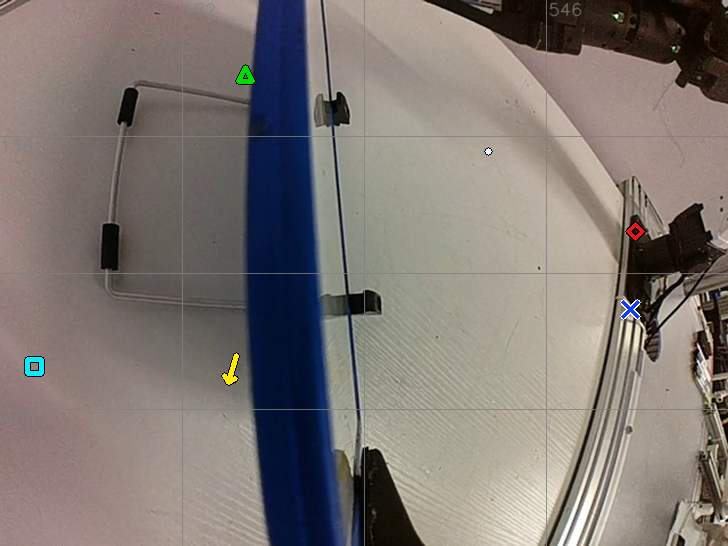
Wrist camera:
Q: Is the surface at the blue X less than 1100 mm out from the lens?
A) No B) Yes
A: B) Yes
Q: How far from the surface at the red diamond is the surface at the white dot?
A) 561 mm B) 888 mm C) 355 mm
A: C) 355 mm
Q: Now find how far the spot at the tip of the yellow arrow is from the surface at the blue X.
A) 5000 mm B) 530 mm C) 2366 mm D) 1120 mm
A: B) 530 mm
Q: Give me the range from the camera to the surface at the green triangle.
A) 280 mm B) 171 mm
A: A) 280 mm
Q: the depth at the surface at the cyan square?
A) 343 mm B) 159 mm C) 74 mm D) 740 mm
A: B) 159 mm
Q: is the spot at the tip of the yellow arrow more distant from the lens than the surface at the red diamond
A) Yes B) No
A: B) No
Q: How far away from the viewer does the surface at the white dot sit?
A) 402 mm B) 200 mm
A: A) 402 mm
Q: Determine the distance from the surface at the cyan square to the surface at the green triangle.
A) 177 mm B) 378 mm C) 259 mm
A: C) 259 mm
